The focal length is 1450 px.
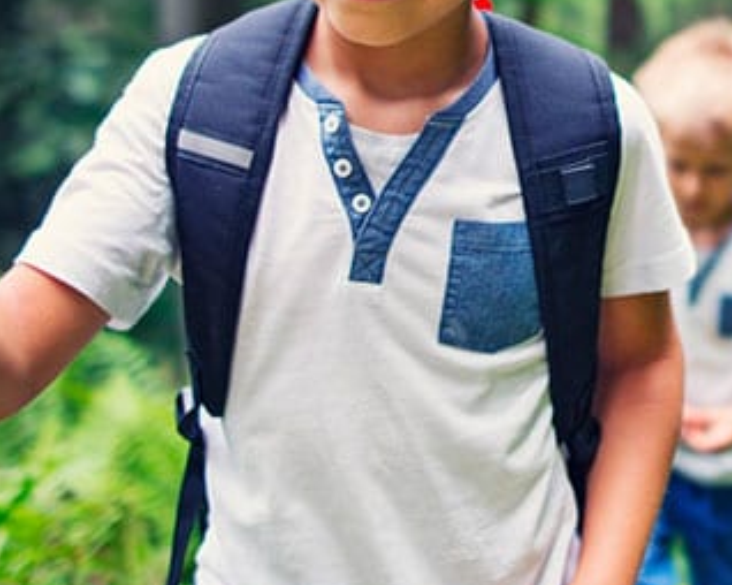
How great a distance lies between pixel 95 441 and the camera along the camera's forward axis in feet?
15.8

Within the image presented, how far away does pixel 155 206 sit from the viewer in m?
1.87

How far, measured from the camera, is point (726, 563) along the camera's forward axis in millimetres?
3841

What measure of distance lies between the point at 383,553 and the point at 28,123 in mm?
9489

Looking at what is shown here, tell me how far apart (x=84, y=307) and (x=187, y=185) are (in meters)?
0.20

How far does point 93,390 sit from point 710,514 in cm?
255

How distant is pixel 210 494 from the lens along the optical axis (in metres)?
2.04

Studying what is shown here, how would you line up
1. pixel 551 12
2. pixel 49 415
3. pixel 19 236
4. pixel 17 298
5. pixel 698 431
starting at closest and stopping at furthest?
pixel 17 298
pixel 698 431
pixel 49 415
pixel 19 236
pixel 551 12

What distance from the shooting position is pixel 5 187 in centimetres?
1056

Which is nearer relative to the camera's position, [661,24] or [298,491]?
[298,491]

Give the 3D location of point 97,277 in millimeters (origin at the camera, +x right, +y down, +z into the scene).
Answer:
(-329, -19, 1825)

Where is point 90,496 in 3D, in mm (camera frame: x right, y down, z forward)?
(-788, 585, 4287)

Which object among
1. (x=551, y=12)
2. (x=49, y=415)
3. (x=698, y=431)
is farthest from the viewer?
(x=551, y=12)

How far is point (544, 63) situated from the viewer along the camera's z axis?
193cm

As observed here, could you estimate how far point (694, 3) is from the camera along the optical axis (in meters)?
11.5

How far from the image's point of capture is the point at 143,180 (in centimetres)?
186

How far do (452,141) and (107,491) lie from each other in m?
2.73

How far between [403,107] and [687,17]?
10512mm

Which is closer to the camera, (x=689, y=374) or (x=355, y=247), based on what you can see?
(x=355, y=247)

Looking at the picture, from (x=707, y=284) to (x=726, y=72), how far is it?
0.57m

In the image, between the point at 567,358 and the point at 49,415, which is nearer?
the point at 567,358

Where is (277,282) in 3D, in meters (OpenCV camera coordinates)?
(-0.11, -0.01, 1.84)

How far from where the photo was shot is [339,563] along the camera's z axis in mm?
1890
